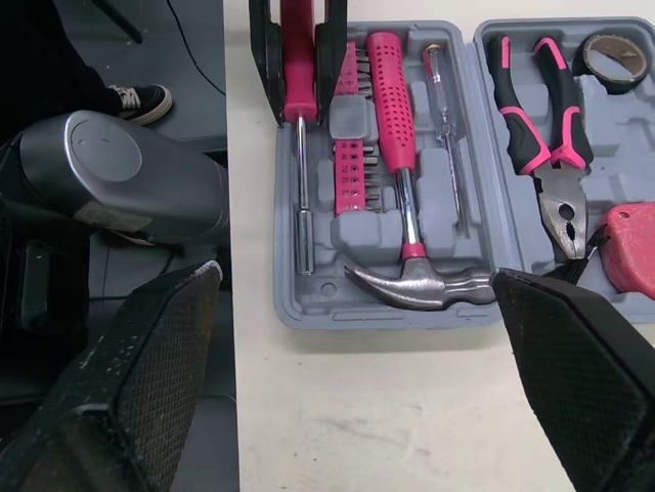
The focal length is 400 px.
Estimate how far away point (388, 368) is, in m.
0.208
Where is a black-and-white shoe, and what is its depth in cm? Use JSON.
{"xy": [146, 103], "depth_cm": 104.4}
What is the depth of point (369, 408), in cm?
20.1
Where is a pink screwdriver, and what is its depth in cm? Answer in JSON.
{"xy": [297, 40], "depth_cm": 21.6}
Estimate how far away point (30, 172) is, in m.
0.299
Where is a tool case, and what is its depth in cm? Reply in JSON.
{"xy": [504, 235], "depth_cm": 20.9}
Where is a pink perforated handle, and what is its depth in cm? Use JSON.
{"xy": [394, 120], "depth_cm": 23.2}
